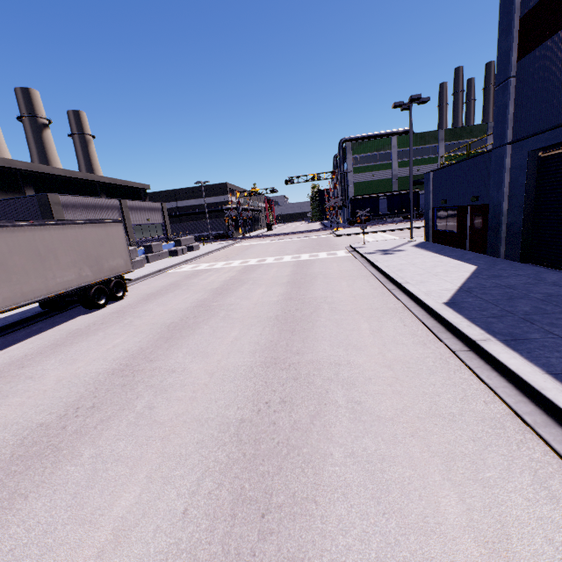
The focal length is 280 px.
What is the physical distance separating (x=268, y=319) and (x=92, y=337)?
5.88 m

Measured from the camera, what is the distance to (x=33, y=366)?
25.0ft

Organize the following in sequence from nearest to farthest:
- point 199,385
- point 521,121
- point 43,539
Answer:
point 43,539 → point 199,385 → point 521,121

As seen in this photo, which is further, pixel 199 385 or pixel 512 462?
pixel 199 385

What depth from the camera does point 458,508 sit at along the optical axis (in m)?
2.96

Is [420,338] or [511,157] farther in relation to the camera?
[511,157]

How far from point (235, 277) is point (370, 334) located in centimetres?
1111

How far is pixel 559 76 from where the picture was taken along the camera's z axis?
9.44m

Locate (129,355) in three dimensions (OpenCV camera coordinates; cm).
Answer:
(-412, 202, 765)

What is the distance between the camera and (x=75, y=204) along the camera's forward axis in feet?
74.7

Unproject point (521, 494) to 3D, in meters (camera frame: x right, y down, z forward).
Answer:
(2.59, 2.30, 3.03)

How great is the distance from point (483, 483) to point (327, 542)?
191cm

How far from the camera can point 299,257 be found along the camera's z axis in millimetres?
22000

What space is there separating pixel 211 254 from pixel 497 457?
31.4 m

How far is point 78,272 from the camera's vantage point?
38.8ft

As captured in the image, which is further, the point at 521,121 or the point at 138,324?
the point at 521,121

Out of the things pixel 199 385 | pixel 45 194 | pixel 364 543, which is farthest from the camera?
pixel 45 194

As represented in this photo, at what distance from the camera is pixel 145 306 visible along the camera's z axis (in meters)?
12.5

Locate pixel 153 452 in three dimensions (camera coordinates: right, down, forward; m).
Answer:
(-1.90, 2.55, 4.17)

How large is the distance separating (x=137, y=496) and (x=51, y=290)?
10077mm

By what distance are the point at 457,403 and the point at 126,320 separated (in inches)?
429

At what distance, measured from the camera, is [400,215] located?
48812 millimetres

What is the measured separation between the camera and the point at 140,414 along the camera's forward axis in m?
5.07
